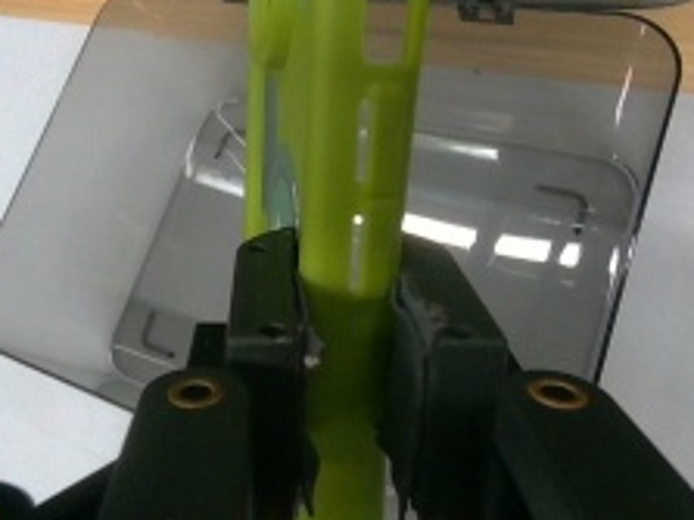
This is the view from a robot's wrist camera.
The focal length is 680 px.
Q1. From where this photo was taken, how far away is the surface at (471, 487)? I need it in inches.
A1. 3.2 inches

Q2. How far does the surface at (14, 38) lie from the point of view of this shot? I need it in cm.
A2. 44.8 centimeters

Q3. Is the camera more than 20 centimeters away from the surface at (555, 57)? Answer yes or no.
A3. yes

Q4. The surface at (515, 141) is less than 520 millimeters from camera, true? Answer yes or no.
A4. yes

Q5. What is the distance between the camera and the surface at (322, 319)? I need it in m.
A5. 0.091 meters

